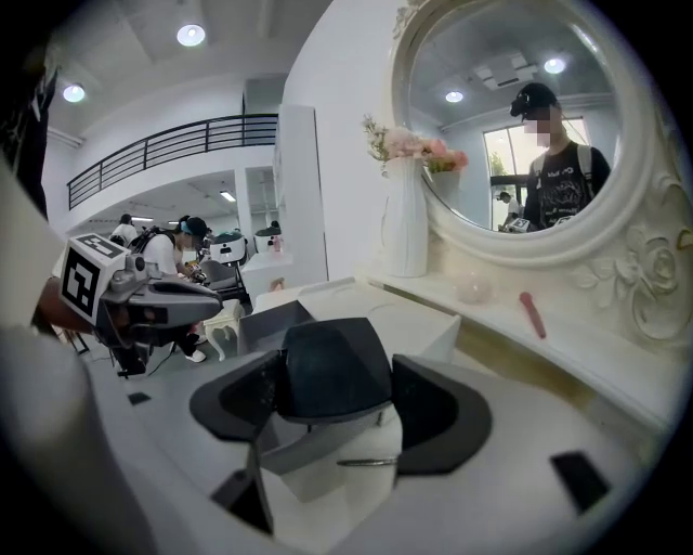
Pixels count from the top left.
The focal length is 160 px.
Question: Estimate how far from the lens point [257, 146] is. Answer in m. Format: JSON
Answer: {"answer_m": 2.427}

Question: How far is point [248, 216] from me, looking through this camera? Answer in m. Format: JSON
Answer: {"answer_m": 2.785}

Question: i need the depth for point [337, 381]
Answer in m. Format: JSON
Answer: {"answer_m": 0.093}

Question: Please tell me the depth of point [274, 293] as seen from the camera. Answer in m. Format: JSON
Answer: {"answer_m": 0.547}

Question: Is point [244, 394] set back farther from the camera than point [405, 283]? Format: JSON
Answer: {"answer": false}

Question: What's the depth to point [220, 373]? Answer in m. Format: JSON
Answer: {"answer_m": 0.063}

Question: How far apart are point [244, 394] and point [257, 146] in real space, point to point? Answer in m. Format: JSON
Answer: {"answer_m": 3.790}

